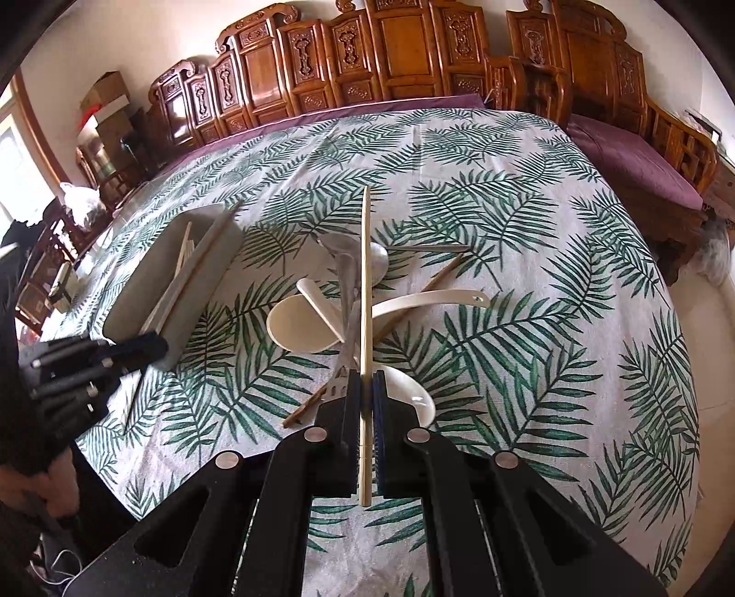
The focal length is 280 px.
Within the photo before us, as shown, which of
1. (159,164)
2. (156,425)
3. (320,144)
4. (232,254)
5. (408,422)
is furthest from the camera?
(159,164)

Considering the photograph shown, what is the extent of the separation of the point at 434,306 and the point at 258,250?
0.214 meters

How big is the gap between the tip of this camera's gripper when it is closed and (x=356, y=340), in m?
0.083

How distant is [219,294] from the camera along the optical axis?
0.934ft

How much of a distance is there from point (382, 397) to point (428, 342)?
113 millimetres

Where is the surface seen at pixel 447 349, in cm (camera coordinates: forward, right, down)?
(19.8, 5.9, 2.9)

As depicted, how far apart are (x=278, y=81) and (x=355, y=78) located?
1.286 ft

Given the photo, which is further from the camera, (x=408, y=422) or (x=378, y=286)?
(x=378, y=286)

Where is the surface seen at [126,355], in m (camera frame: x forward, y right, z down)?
(0.129, -0.151, 0.029)

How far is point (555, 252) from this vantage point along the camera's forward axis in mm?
228

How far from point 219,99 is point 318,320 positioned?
5.438ft

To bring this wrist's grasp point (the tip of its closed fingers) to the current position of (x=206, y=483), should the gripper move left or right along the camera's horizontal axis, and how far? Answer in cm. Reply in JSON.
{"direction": "left", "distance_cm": 4.3}

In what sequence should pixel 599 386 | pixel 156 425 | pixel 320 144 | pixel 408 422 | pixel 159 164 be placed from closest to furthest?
pixel 408 422, pixel 599 386, pixel 156 425, pixel 320 144, pixel 159 164

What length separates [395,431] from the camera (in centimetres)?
8.4

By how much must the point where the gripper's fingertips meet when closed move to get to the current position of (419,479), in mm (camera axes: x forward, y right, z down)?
(-62, 14, 10)

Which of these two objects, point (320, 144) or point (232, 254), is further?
point (320, 144)

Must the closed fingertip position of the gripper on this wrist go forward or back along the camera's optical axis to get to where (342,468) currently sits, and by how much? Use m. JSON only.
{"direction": "back", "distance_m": 0.059}

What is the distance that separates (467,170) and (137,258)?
59.0 centimetres

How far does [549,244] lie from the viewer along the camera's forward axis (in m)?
0.234

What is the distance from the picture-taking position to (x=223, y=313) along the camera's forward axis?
266 millimetres

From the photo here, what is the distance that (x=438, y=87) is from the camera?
0.884 meters

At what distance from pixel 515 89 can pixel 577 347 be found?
0.648 m

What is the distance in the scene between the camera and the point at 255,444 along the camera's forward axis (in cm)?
18.2

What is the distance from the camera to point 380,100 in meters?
0.994

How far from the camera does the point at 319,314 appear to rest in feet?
0.715

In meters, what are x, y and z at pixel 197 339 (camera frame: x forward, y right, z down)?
(0.253, -0.173, 0.030)

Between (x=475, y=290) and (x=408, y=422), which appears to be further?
(x=475, y=290)
